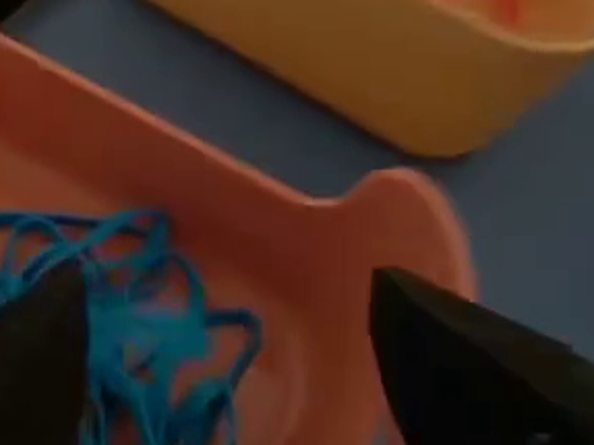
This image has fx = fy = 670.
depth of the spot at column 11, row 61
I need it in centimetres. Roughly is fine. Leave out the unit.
20
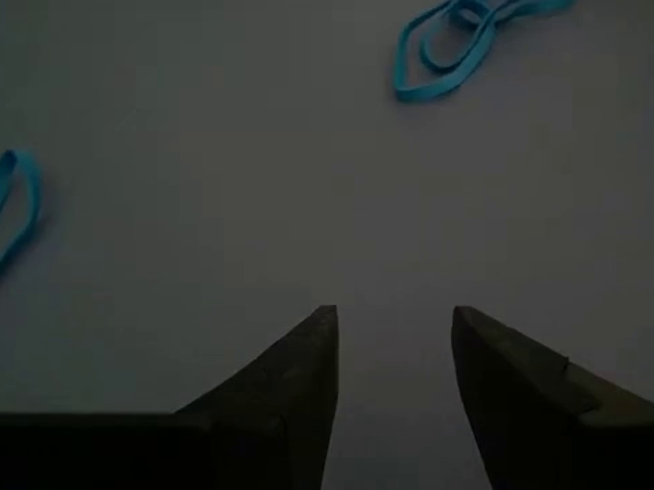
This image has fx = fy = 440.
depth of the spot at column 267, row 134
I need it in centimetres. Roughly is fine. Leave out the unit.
20
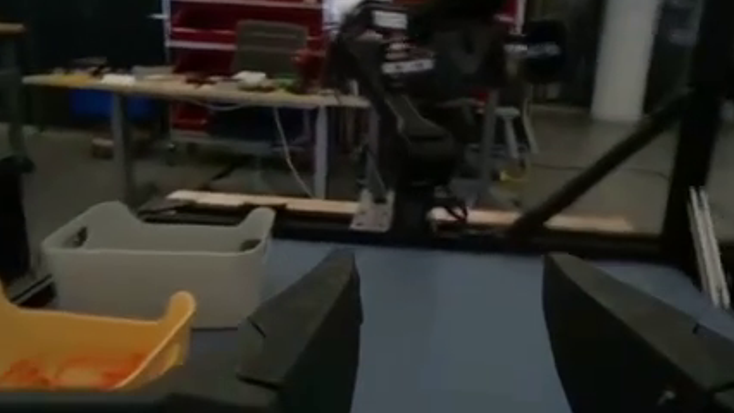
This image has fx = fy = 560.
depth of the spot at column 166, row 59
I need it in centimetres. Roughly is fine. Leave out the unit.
378
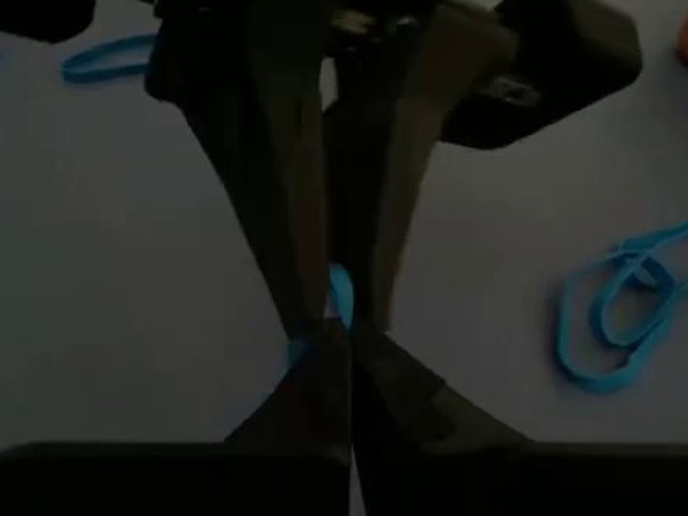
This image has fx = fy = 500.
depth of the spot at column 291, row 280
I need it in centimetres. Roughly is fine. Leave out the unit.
10
